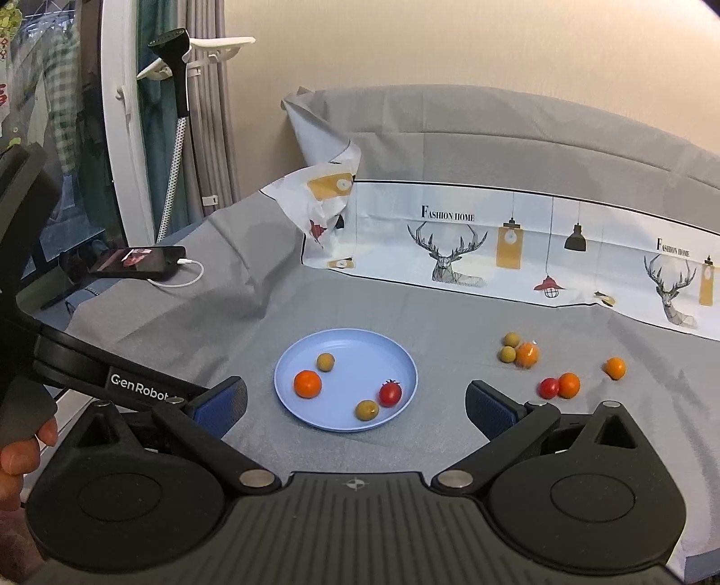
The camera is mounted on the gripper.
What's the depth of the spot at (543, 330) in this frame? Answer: About 0.551 m.
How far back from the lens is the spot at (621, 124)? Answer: About 0.522 m.
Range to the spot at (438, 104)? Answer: About 0.675 m.
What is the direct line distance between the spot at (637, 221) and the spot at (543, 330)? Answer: About 0.398 m.
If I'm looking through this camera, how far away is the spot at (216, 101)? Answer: About 0.926 m.
